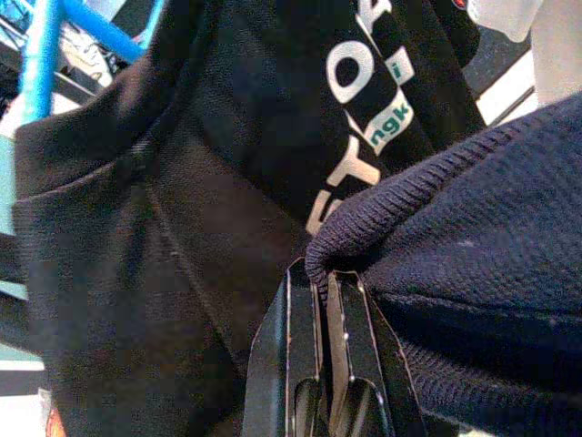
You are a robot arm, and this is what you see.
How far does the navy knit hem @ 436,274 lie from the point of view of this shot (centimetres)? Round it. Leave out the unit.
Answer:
7
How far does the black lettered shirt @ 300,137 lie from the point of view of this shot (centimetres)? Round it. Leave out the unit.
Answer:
16
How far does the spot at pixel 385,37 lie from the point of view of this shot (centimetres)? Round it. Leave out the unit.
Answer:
24
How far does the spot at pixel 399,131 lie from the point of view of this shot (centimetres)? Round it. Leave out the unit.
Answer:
25
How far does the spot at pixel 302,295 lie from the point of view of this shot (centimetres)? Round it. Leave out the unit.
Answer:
8
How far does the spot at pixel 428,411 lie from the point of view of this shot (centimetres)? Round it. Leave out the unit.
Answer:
9
